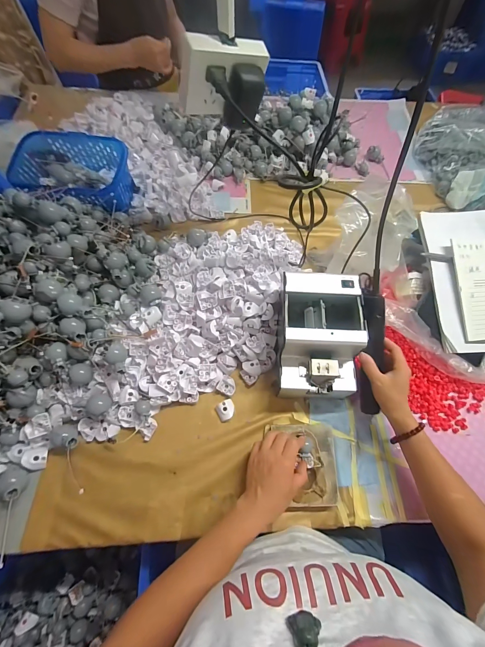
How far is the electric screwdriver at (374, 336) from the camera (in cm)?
45.1
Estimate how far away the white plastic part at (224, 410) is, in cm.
47.4
